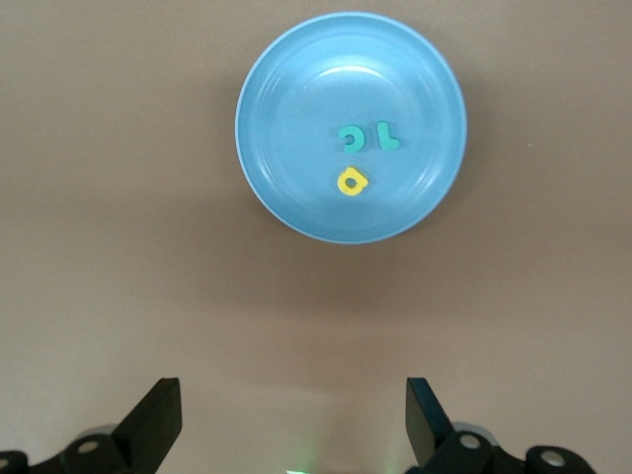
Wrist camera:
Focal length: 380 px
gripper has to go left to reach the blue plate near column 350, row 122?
no

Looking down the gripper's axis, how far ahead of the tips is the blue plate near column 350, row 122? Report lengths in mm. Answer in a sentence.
Depth-wise, along the approach, the blue plate near column 350, row 122 lies in front of the fingers by 192 mm.

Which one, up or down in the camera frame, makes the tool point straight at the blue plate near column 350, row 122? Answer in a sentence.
In image space, the end effector points at the blue plate near column 350, row 122 after moving up.

